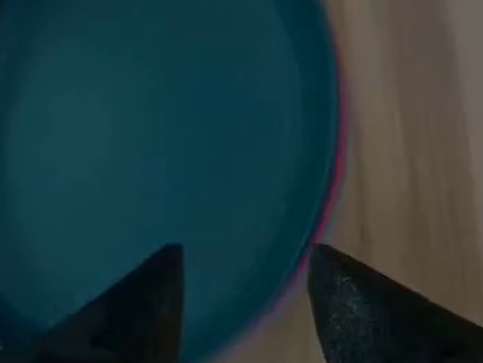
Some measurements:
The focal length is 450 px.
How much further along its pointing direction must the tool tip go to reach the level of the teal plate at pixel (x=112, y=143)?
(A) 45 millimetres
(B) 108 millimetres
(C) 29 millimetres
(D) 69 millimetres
(B)
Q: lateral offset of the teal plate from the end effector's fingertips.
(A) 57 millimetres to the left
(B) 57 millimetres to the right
(A)
